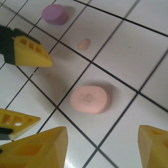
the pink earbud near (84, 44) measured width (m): 0.018
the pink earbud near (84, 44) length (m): 0.028
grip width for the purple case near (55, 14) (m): 0.044
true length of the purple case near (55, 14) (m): 0.062
